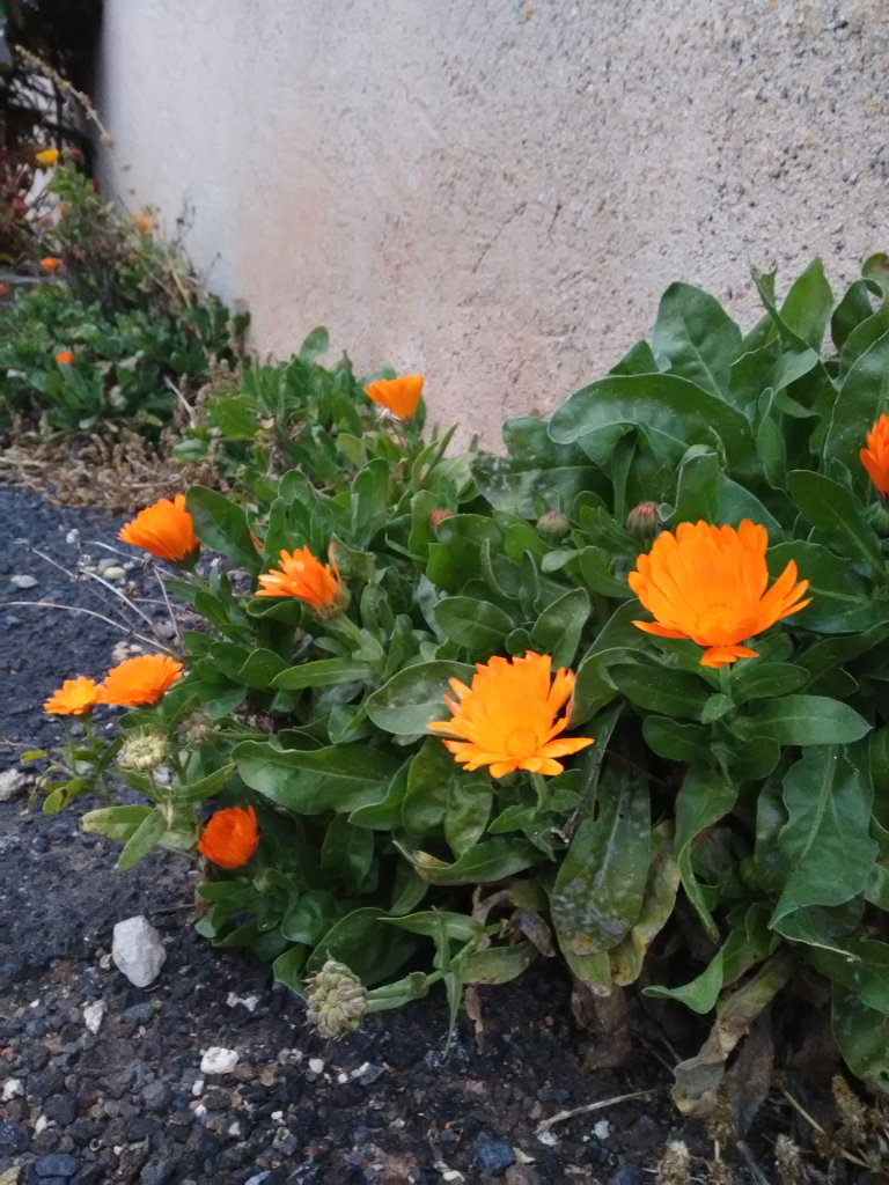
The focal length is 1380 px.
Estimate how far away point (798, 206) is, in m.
0.541
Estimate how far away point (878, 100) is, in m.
0.501
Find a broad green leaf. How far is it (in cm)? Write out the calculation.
Pixel: (658, 414)
Edge pixels: (563, 403), (748, 429)
Size in pixels = √((748 − 563)² + (429 − 403)²) = 187 px
Actual size ≈ 6.6 cm
Distance = focal length × actual size / size in pixels = 1380 × 6.6 / 187 = 48.7 cm
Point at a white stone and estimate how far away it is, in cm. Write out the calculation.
Pixel: (138, 950)
Edge pixels: (130, 918), (146, 986)
Size in pixels = √((146 − 130)² + (986 − 918)²) = 70 px
Actual size ≈ 2.7 cm
Distance = focal length × actual size / size in pixels = 1380 × 2.7 / 70 = 53.2 cm
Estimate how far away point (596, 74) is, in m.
0.646
